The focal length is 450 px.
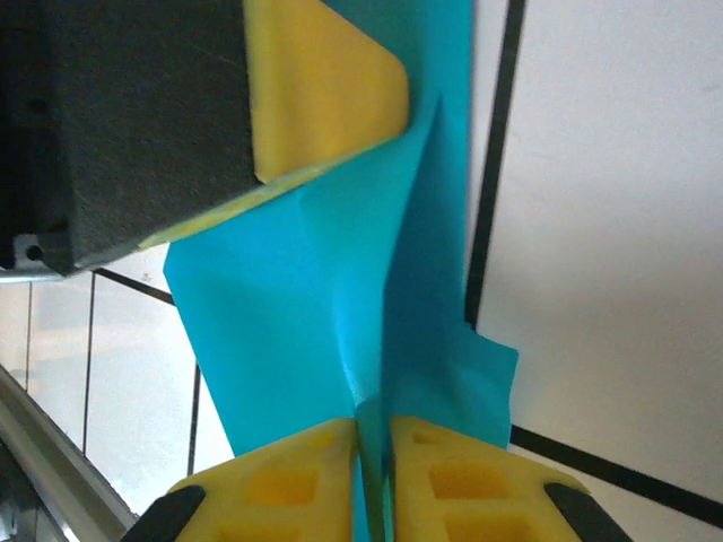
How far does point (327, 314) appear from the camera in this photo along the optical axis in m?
0.119

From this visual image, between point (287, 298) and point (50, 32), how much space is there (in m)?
0.079

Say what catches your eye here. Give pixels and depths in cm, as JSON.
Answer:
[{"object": "paper", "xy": [328, 305], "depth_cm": 11.7}]

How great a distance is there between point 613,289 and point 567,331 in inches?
0.43

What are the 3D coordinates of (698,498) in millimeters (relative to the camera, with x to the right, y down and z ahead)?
(54, 36, 71)

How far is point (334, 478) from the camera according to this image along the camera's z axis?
66mm

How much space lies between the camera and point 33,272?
8.2 centimetres

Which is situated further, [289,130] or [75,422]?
[75,422]

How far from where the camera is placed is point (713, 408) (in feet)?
0.228

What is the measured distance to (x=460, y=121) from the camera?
0.094 m

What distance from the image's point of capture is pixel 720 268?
69 millimetres

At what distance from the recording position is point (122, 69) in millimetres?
71

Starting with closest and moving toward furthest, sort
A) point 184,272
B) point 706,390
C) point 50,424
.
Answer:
point 706,390 < point 184,272 < point 50,424

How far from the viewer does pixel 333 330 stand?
116mm

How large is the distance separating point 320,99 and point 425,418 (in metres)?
0.069

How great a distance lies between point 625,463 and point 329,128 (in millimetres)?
79

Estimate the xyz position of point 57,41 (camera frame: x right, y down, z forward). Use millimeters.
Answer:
(-48, -37, 69)

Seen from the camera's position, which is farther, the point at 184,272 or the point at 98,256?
the point at 184,272
